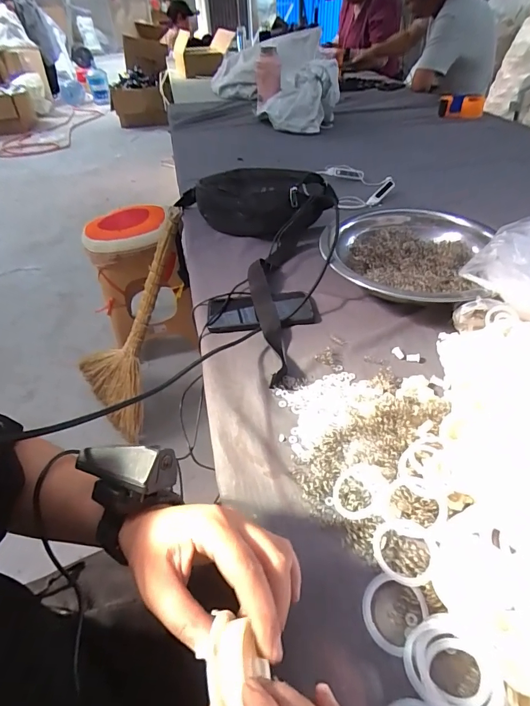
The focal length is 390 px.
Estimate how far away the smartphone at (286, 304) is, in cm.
61.0
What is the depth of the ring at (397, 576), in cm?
33.3
